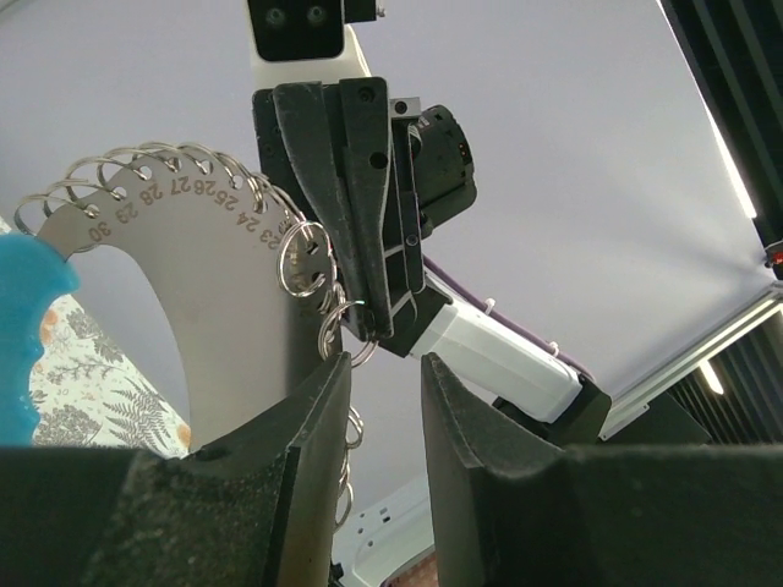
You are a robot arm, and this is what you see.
Relative to the jaws, the side-to-side position of the pale-blue fob near x=42, y=268 is eleven centimetres to the left.
For the fingers to line up with the numbered metal fob near x=200, y=226, the hand should shift six centimetres to the left.
The axial distance from the jaws to the numbered metal fob near x=200, y=226 is three centimetres.
